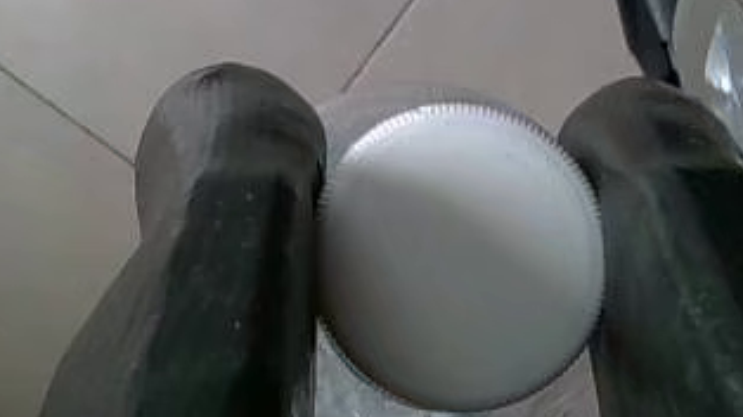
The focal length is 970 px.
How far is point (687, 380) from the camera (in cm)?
6.4
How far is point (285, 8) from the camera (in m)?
0.636
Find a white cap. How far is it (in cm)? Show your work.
Position in the image: (460, 278)
Edges: (460, 105), (460, 411)
Span in pixels = 411 − 105 = 306 px
True span ≈ 2.6 cm
Depth = focal length × true span / span in pixels = 970 × 2.6 / 306 = 8.2 cm
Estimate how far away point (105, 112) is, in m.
0.677
